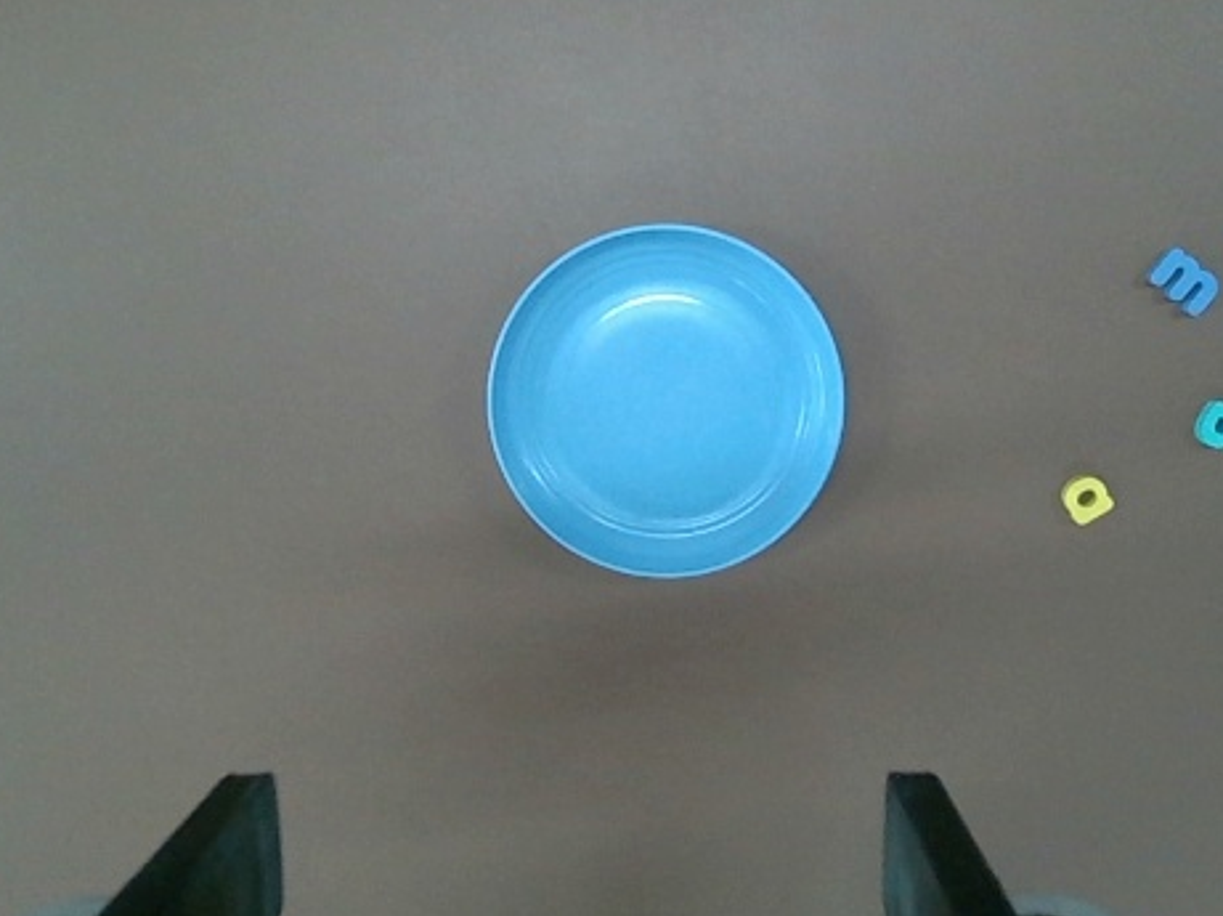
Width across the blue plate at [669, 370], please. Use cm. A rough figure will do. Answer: 20 centimeters, roughly.
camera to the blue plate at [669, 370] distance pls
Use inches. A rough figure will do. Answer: About 23 inches.
